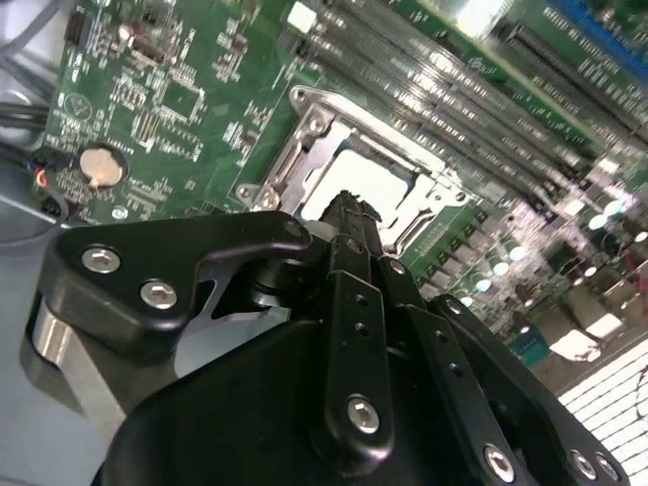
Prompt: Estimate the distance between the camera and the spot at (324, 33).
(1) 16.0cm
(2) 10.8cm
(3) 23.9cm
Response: (1)

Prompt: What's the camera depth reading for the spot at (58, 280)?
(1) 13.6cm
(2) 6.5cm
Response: (2)

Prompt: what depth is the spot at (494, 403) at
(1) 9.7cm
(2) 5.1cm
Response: (1)

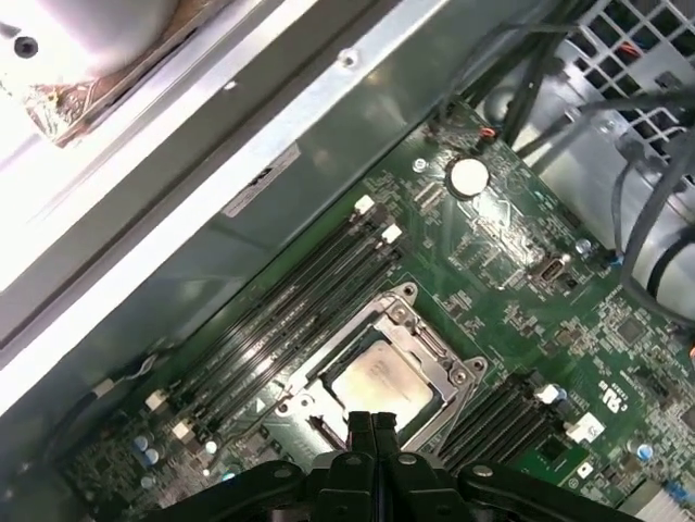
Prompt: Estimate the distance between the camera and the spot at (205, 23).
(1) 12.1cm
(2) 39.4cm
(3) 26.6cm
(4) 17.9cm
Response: (3)

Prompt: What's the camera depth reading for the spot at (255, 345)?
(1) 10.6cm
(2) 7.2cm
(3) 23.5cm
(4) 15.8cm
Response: (3)

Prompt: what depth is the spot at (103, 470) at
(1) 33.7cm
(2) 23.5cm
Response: (2)

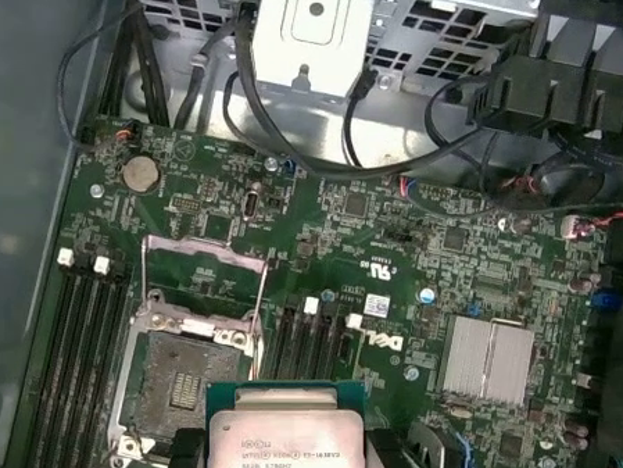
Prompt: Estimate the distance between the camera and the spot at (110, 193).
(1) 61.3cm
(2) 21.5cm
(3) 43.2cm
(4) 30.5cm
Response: (4)

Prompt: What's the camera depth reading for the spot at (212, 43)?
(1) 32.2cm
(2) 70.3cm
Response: (1)

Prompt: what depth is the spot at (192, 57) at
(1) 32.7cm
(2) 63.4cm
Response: (1)

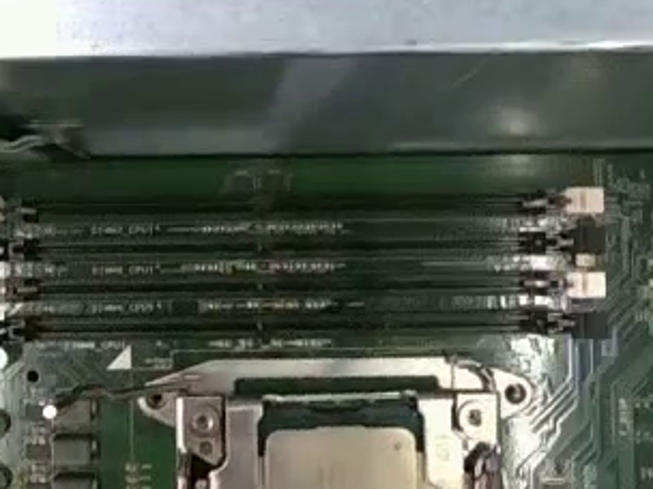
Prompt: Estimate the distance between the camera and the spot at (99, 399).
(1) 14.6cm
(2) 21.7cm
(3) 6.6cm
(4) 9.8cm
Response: (2)

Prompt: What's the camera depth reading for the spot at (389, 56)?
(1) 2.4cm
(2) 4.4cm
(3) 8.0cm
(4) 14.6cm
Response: (3)

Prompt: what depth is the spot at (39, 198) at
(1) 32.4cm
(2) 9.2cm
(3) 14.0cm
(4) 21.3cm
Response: (4)

